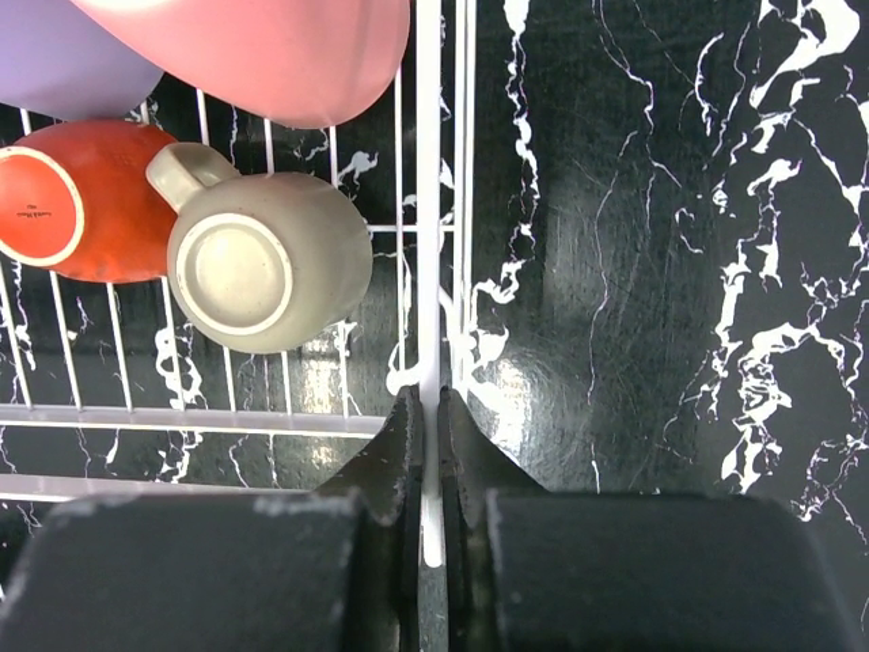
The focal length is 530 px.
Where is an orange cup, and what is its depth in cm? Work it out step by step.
Location: (83, 216)
Edges: (88, 121), (88, 280)
Size in pixels = 280 - 121 = 159 px
Actual size: about 5.7 cm
Distance from the camera = focal length * actual size / size in pixels = 530 * 5.7 / 159 = 19.0 cm
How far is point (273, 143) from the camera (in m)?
0.26
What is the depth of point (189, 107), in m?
0.26
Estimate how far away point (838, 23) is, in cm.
21.8
